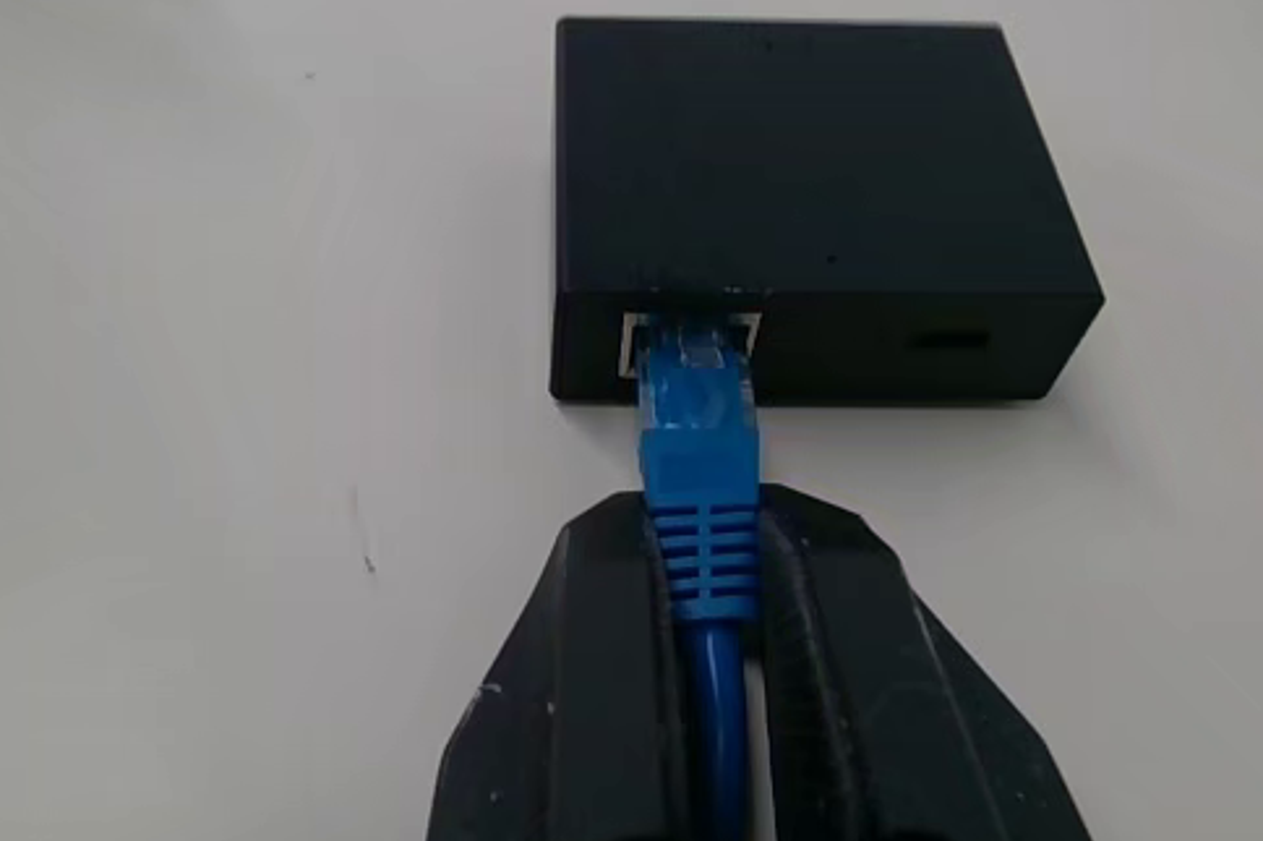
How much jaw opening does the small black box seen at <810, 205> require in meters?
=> 0.054 metres.
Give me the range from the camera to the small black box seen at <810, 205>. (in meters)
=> 0.106 metres.
